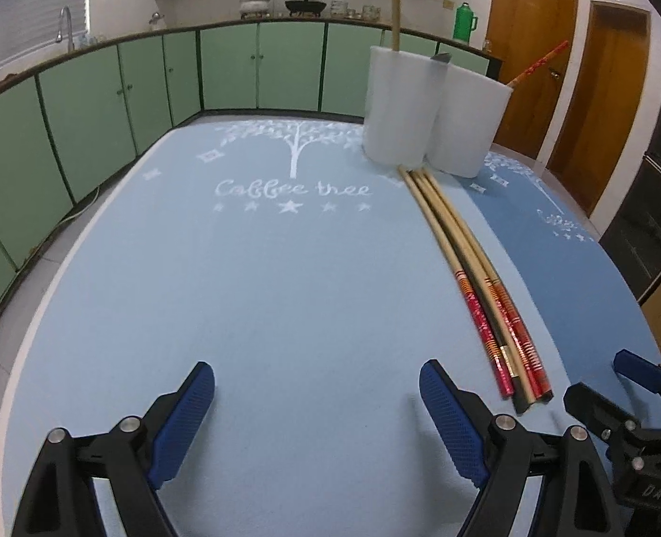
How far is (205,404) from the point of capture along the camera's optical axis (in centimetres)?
10.1

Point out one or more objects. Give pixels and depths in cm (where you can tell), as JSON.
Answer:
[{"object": "light blue mat", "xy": [222, 293], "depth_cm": 15.4}, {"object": "green thermos", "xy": [463, 21]}]

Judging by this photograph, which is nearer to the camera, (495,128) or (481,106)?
(481,106)

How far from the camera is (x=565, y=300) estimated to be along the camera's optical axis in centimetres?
18.2

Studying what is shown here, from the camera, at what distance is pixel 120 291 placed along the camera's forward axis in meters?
0.145

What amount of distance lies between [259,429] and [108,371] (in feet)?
0.282

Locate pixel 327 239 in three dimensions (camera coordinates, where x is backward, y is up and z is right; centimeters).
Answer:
(-19.4, 2.0, -0.2)

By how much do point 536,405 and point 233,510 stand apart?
0.534ft

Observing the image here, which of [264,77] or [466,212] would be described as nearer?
[466,212]

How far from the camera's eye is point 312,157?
280 millimetres

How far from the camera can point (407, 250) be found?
0.196 meters

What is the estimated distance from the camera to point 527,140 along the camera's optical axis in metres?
2.156

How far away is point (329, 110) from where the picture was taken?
1.869 metres

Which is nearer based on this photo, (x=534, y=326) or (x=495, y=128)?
(x=534, y=326)

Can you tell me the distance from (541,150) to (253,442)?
3.265 metres

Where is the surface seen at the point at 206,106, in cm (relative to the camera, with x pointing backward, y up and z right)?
(-188.8, 129.9, -96.2)

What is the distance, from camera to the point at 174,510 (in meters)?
0.073

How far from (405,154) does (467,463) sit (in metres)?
0.282
